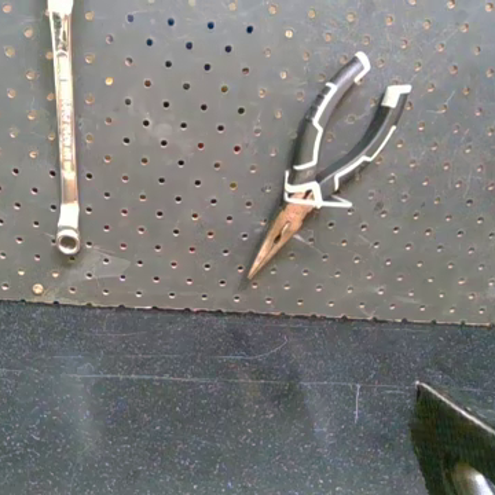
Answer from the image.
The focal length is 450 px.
Operator: to get to the wrench near 66,125, which way does the gripper go and how far on each axis
Tell me briefly.
Robot: Estimate: 9.4 centimeters left, 1.4 centimeters up and 22.8 centimeters forward.
